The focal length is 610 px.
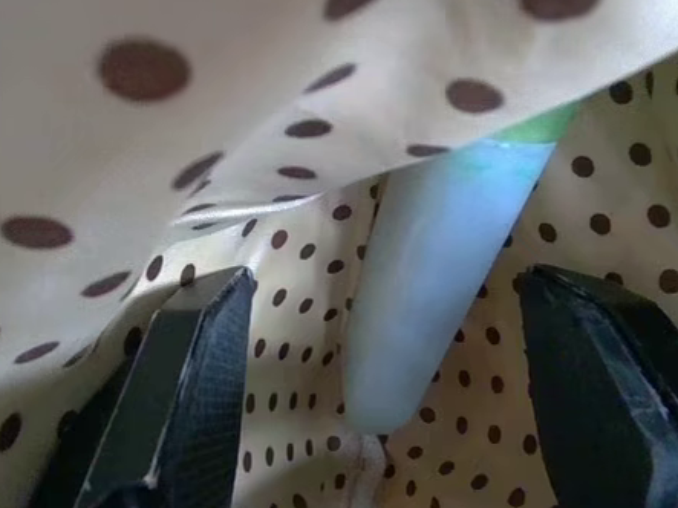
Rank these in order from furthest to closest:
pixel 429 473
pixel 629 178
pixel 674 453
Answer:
1. pixel 429 473
2. pixel 629 178
3. pixel 674 453

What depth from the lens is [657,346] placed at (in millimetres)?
73

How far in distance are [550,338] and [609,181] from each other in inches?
1.10

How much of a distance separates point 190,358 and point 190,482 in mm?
14

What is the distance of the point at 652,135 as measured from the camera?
0.090 meters

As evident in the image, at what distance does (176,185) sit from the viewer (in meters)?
0.060

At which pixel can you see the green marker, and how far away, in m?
(429, 273), 0.103 m

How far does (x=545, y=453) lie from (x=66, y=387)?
0.227 feet

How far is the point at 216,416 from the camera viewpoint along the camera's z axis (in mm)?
82

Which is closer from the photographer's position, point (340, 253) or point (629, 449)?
point (629, 449)

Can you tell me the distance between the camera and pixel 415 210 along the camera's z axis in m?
0.097

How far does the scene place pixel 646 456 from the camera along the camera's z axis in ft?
0.209

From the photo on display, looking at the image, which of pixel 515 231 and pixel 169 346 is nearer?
pixel 169 346

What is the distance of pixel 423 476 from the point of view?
0.436ft

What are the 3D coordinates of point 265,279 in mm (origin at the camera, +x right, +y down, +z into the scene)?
(-14, 5, 113)

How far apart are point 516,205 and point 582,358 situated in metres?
0.027

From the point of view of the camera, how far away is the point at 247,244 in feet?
0.347

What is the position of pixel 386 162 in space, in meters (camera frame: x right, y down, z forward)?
(0.006, -0.011, 0.071)
